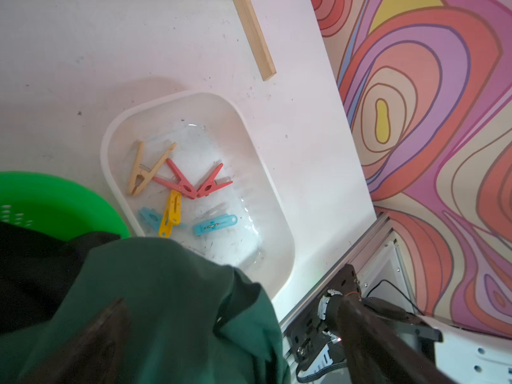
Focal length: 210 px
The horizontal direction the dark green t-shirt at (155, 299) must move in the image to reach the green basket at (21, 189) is left.
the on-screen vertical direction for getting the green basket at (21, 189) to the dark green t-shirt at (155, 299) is down
